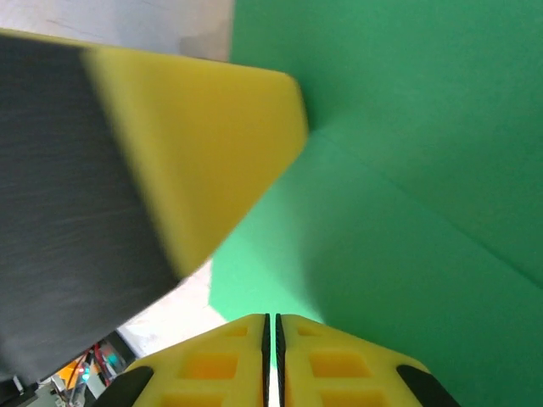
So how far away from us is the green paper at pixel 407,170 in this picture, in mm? around 62mm
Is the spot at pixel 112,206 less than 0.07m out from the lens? yes
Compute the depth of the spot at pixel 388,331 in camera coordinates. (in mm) around 81mm
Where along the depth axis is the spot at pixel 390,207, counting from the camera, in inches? around 2.7in
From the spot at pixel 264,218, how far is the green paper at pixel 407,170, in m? around 0.045m
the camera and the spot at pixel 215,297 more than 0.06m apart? yes
